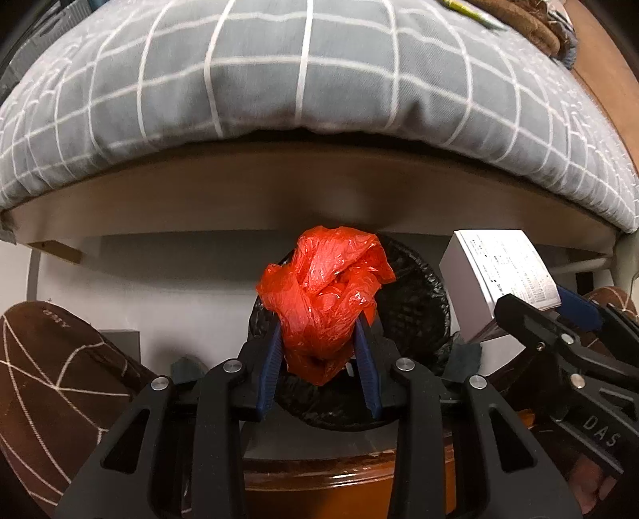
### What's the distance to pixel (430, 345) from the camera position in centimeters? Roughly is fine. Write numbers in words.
thirty-two centimetres

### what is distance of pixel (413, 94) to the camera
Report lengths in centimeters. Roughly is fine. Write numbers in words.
ten centimetres

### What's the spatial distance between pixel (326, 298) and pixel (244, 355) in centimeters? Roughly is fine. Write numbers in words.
five centimetres

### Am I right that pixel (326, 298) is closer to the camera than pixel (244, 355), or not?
nope

